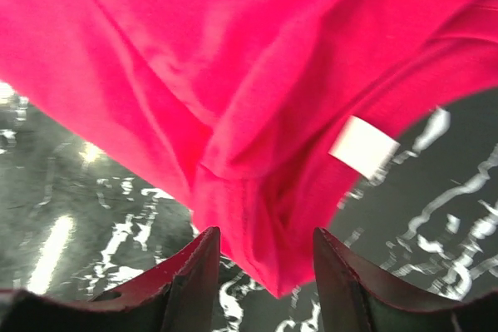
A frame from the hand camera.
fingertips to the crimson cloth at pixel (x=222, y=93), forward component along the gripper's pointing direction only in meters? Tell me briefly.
0.073 m along the approach axis.
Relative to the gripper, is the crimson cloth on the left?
yes
